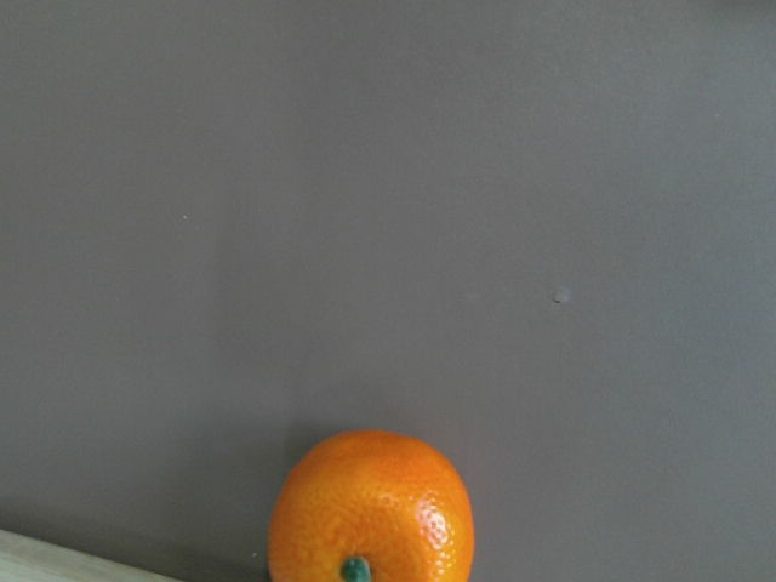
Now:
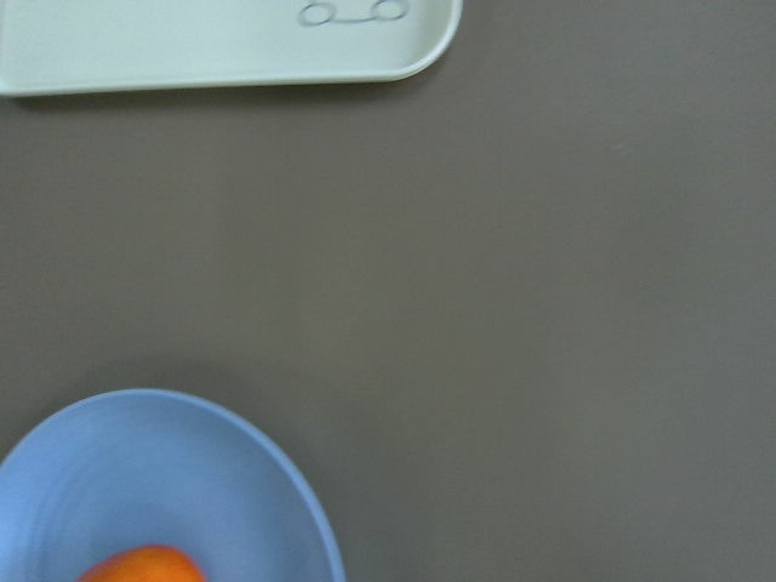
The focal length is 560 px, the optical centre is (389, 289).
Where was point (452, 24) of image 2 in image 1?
out of view
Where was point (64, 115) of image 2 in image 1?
out of view
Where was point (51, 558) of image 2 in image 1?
out of view
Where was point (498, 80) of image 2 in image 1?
out of view
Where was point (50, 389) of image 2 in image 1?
out of view
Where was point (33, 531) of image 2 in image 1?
out of view
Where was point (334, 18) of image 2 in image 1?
out of view
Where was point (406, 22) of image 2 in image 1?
out of view
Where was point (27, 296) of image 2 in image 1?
out of view
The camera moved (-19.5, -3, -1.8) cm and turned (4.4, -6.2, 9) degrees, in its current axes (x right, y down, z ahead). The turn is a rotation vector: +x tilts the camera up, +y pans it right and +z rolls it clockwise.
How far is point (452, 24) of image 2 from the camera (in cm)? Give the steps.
In image 1: out of view, so can't triangulate
Depth by eye ~ 28.8 cm
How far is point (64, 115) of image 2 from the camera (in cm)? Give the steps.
In image 1: out of view, so can't triangulate
Depth by eye ~ 34.1 cm
